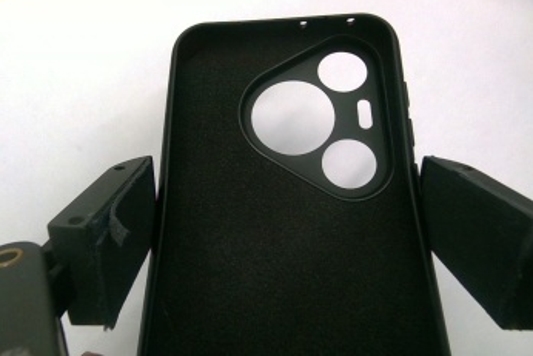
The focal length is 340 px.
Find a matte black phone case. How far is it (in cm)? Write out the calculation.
Location: (290, 272)
Endpoints: (160, 185), (416, 185)
Size in the image = 416 - 160 = 256 px
True size: about 7.4 cm
Distance from the camera = focal length * true size / size in the image = 340 * 7.4 / 256 = 9.8 cm
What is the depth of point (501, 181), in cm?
16.0
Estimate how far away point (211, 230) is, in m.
0.097
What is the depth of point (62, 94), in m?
0.181
